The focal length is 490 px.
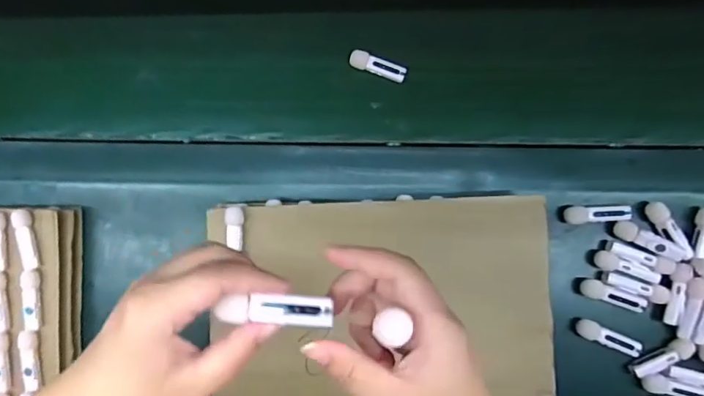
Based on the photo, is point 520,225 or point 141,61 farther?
point 141,61

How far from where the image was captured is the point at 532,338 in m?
0.521

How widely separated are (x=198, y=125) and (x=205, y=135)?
0.015m

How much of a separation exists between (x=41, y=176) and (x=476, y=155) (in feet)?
1.704

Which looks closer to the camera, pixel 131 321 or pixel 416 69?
pixel 131 321

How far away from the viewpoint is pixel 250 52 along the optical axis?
0.580 m

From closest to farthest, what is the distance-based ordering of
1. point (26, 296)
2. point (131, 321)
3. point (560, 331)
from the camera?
1. point (131, 321)
2. point (26, 296)
3. point (560, 331)

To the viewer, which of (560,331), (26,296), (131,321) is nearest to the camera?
(131,321)

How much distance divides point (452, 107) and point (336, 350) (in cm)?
38.6

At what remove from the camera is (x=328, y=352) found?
26.1cm

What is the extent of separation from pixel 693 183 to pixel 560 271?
16.9 cm

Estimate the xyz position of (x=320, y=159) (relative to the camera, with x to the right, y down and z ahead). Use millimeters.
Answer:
(-40, -47, 589)

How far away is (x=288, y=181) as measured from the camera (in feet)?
1.935

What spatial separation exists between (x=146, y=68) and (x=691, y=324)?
0.671 m

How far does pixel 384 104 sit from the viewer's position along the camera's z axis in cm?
58.5

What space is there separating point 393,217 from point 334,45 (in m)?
0.212

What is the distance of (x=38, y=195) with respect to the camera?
0.560 meters

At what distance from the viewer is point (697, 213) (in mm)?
584

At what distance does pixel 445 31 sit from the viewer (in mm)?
560

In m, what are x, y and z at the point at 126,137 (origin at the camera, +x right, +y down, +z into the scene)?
(-0.279, -0.075, 0.578)

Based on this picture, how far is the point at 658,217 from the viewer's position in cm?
57.4

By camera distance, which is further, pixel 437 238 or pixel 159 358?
pixel 437 238

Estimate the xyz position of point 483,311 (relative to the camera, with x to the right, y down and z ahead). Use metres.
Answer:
(0.133, 0.118, 0.532)
